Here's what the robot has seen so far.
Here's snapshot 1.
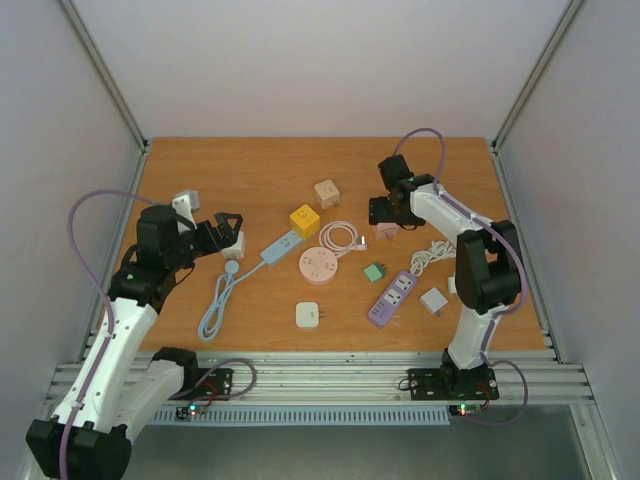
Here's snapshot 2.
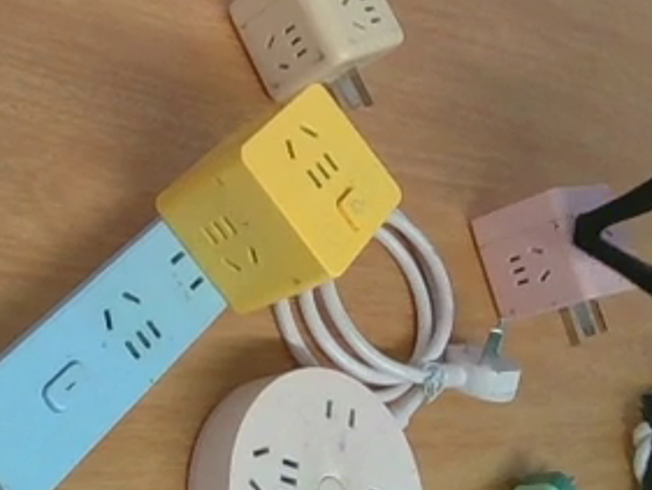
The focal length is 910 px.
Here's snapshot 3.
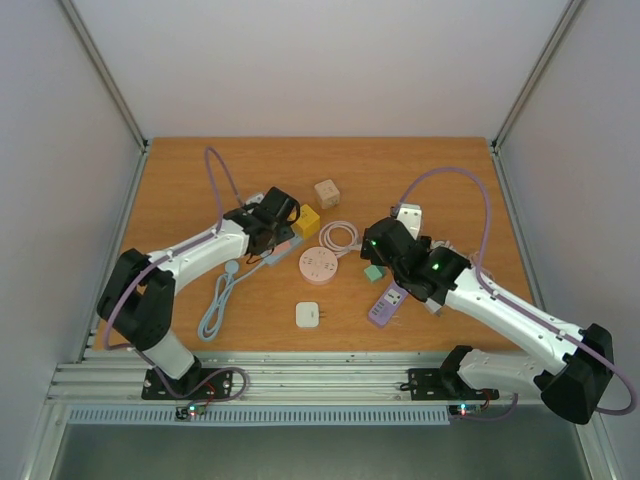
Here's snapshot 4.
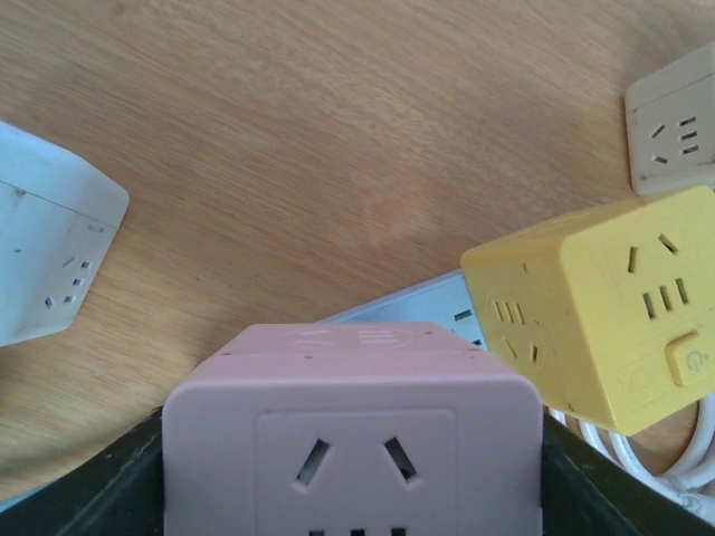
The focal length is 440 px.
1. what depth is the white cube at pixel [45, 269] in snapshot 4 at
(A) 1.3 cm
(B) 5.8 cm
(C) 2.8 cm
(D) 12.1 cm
D
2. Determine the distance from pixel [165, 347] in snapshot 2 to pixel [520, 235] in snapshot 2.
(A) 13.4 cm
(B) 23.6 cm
B
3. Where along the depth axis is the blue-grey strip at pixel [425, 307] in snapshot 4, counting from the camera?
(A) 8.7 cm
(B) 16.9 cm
B
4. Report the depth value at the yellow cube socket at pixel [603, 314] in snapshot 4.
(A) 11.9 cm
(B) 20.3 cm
A
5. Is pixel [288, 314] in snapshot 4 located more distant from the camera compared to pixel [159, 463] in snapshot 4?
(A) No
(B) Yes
B
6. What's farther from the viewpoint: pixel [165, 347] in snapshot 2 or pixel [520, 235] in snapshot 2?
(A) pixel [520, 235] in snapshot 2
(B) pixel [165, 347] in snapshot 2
A
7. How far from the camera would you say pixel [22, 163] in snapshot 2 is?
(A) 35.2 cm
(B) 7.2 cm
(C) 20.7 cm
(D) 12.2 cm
A
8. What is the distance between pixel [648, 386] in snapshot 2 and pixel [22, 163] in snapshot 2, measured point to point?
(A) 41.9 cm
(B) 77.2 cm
A
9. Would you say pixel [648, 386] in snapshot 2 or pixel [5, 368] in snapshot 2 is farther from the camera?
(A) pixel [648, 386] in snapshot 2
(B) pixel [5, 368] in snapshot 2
A
